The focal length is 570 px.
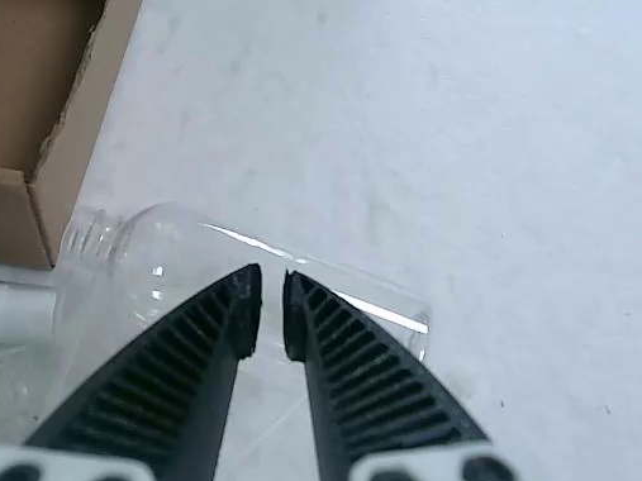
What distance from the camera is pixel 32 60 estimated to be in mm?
225

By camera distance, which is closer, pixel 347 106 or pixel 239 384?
pixel 239 384

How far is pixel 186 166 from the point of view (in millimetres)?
220

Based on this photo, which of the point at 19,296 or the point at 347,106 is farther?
the point at 347,106

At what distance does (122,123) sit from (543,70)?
0.218 meters

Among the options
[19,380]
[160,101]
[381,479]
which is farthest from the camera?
[160,101]

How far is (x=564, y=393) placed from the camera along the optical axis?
0.694ft

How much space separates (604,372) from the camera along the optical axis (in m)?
0.220

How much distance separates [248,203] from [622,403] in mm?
157

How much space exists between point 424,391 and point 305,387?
9.8 cm

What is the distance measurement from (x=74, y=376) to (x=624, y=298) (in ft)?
0.695

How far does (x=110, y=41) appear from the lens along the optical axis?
0.206 meters

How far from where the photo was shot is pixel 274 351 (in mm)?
194

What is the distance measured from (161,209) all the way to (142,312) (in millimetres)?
41

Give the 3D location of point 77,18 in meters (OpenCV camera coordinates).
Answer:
(-0.105, -0.096, 0.242)

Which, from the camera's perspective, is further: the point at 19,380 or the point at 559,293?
the point at 559,293

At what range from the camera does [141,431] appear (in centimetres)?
8.7

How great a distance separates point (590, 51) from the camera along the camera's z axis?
0.324m

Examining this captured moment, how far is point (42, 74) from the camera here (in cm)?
22.4

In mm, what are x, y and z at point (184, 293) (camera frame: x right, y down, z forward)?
(-47, 18, 194)

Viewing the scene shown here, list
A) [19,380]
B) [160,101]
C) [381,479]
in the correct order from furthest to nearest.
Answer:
[160,101]
[19,380]
[381,479]

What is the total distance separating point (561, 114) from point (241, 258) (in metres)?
0.185

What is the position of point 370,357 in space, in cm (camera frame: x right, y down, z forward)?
(0.9, 2.1, 10.5)
